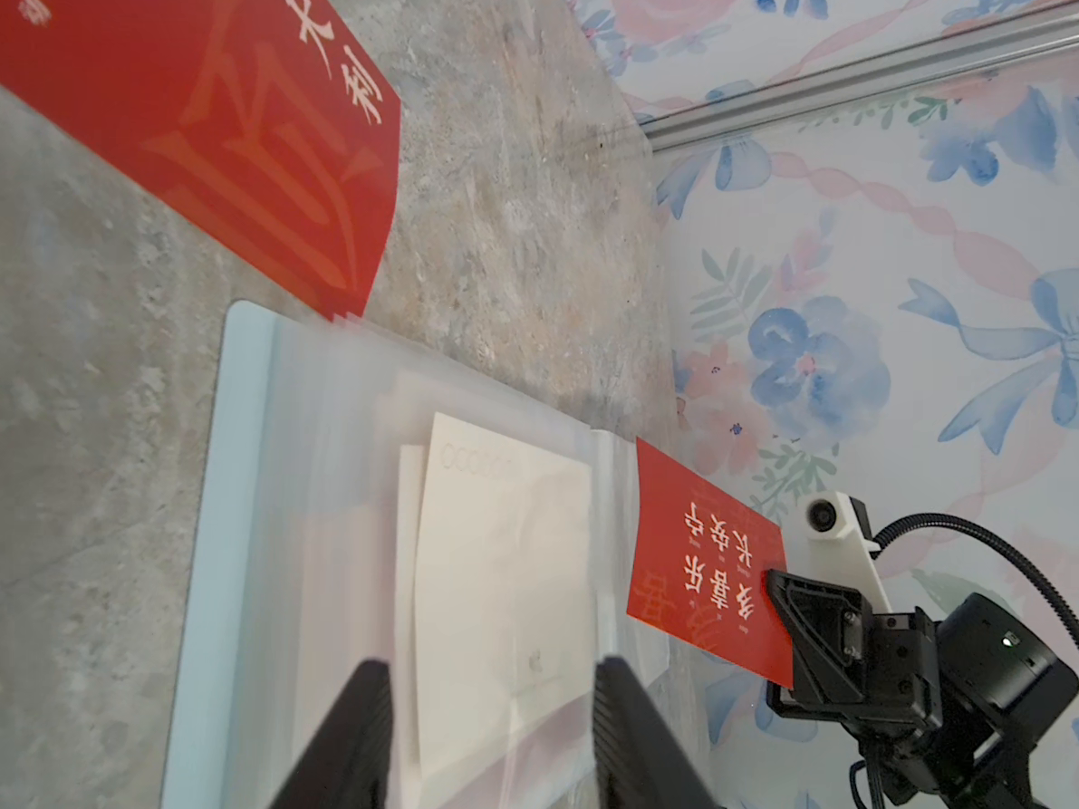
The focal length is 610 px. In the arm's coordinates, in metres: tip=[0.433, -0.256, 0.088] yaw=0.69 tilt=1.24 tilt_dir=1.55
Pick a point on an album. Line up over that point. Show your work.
Album: pixel (241, 534)
Going straight down, the gripper lands at: (186, 649)
Offset right in the picture ≈ 0.009 m
Offset up in the picture ≈ 0.022 m
Picture right, in the arm's axes = (cos(yaw), sin(yaw)) = (cos(0.69), sin(0.69)) = (0.771, 0.637)
Picture up, in the arm's axes = (-sin(yaw), cos(yaw)) = (-0.637, 0.771)
Move = offset right * picture right + offset up * picture up = 0.009 * (0.771, 0.637) + 0.022 * (-0.637, 0.771) = (-0.007, 0.023) m
New position = tip + move = (0.433, -0.256) + (-0.007, 0.023) = (0.426, -0.233) m
Length of the move = sqrt((-0.007)^2 + 0.023^2) = 0.024 m
Lined up before moving (within 0.02 m)? 0.024 >= 0.02, so no
